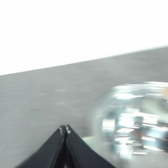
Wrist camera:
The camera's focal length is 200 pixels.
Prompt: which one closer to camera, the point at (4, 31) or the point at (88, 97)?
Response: point at (88, 97)

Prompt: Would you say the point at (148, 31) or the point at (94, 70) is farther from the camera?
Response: point at (148, 31)

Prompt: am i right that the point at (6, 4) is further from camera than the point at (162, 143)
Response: Yes.

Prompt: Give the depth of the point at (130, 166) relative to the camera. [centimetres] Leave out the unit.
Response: 38.6

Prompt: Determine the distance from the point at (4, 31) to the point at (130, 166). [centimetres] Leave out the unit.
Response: 61.3

